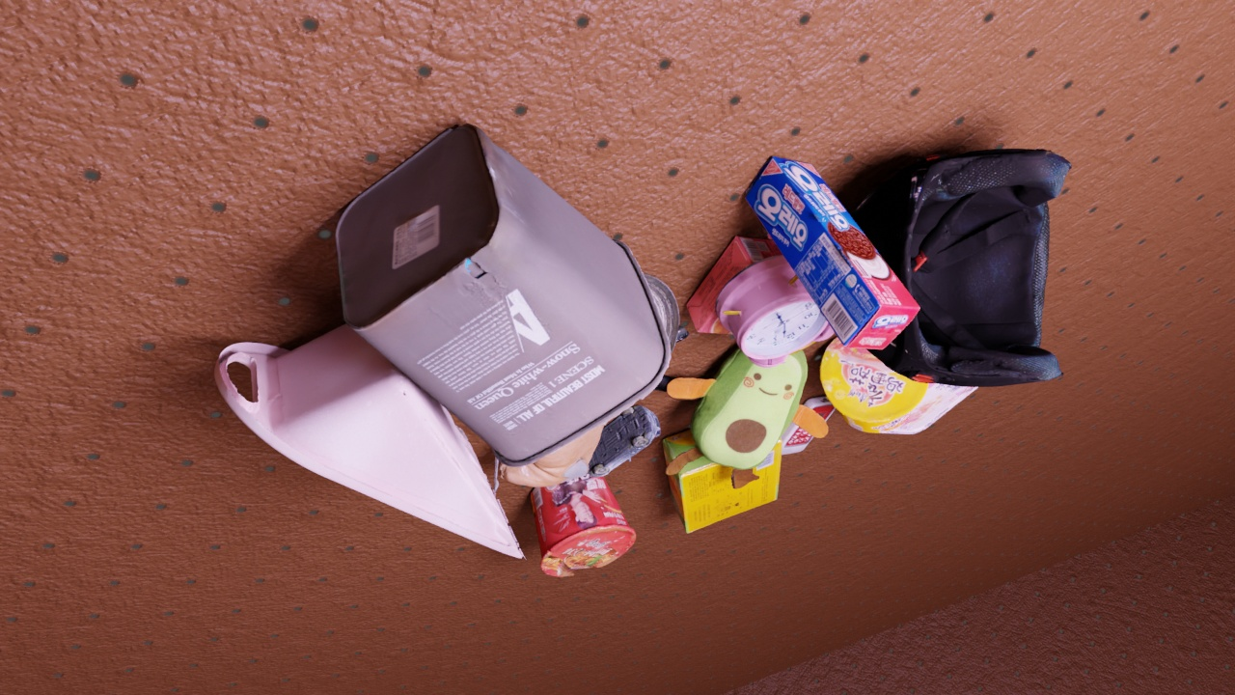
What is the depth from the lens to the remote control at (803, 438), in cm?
135.0
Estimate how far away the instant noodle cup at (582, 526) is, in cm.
123.5
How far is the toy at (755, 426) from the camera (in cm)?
113.3
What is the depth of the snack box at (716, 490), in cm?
131.8
